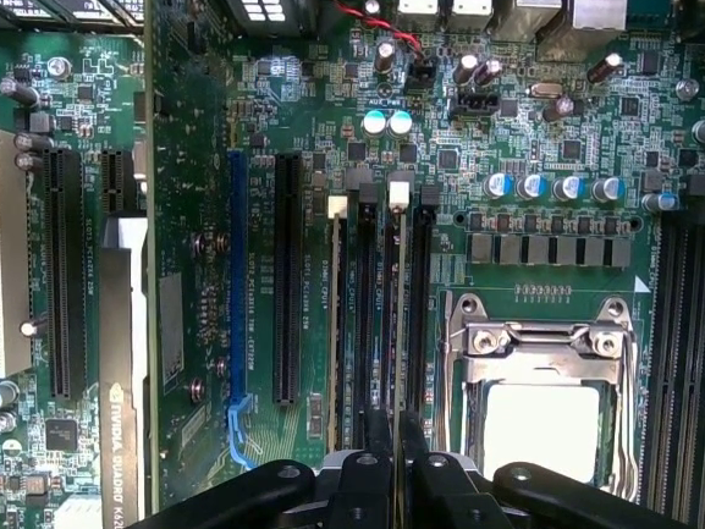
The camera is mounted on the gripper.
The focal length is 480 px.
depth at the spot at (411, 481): 11 centimetres
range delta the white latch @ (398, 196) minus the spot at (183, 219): 3 centimetres
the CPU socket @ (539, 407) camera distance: 18 centimetres
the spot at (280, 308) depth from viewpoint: 18 centimetres
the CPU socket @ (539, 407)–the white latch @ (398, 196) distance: 9 centimetres
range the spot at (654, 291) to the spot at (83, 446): 23 centimetres
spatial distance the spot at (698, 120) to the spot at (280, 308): 17 centimetres
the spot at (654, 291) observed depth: 18 centimetres
